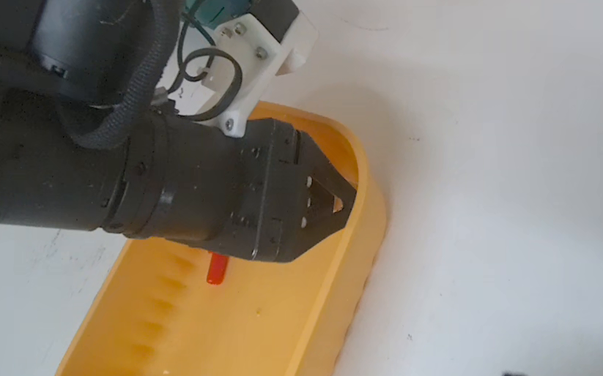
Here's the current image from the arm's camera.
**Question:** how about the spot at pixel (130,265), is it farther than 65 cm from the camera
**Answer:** no

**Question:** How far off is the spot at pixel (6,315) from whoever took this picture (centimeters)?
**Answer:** about 51.7 cm

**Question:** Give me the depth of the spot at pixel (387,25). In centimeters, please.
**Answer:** about 40.9 cm

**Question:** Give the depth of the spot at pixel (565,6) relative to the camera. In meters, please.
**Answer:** about 0.329 m

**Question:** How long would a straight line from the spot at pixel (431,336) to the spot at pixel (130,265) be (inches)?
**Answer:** about 8.2 in

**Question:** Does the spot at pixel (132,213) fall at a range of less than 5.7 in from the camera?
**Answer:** no

